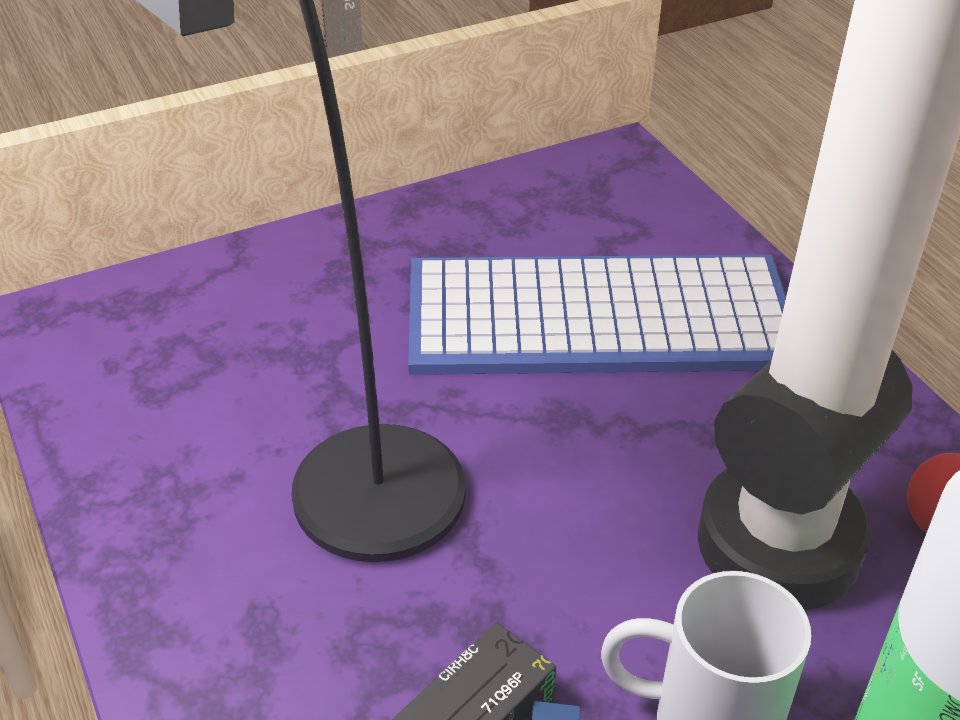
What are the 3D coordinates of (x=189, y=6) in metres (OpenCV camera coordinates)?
(-0.117, -0.143, 0.504)

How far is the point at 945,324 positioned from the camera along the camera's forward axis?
6.963 ft

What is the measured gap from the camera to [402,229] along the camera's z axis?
1085 mm

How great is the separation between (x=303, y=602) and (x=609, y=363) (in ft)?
0.982

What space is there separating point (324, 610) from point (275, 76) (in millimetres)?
456

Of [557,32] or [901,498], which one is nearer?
[901,498]

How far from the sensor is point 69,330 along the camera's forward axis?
0.984m

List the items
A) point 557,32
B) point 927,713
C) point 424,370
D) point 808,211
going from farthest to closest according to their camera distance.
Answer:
1. point 557,32
2. point 424,370
3. point 808,211
4. point 927,713

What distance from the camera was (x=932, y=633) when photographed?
56.2cm

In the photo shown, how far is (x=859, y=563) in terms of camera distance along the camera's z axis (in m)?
0.782

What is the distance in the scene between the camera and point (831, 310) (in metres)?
0.654

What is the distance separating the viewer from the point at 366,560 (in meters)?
0.810

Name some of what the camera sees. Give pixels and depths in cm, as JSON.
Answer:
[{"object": "mug", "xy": [730, 640], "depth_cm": 72.9}]

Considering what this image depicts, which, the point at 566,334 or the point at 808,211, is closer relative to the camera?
the point at 808,211

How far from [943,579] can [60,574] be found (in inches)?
21.36

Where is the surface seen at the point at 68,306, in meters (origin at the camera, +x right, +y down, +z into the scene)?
(-0.331, -0.043, 1.005)

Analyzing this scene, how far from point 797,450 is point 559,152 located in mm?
542

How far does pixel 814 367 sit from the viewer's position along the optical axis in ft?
2.240
